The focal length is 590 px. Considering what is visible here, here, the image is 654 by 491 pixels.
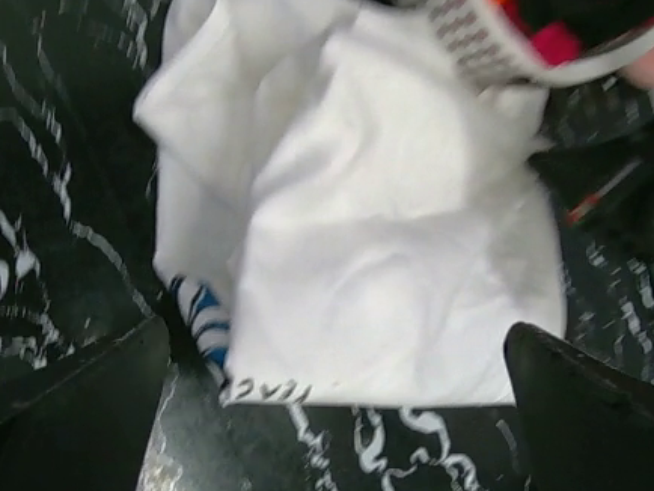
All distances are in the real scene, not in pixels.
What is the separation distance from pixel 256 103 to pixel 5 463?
0.236m

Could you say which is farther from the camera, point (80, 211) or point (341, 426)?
point (341, 426)

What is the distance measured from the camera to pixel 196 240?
30.9cm

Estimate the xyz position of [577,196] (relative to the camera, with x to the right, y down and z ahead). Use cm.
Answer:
(15.8, -3.1, 36.5)

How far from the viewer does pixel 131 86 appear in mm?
306

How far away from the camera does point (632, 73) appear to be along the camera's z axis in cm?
52.3

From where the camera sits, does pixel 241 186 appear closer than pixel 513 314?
Yes

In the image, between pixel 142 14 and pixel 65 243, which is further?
pixel 142 14

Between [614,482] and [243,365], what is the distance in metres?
0.175

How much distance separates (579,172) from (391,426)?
0.660 ft

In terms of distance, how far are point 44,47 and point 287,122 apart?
0.402 ft

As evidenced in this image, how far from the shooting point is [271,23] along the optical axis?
1.097 feet

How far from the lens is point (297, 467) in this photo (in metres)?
0.325

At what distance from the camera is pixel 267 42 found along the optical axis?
0.333 metres

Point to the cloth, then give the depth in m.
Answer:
(374,214), 0.307 m

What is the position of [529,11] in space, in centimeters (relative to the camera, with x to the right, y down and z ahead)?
(10.8, -12.5, 31.2)

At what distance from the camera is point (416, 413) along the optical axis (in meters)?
0.371

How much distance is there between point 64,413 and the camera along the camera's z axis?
93mm
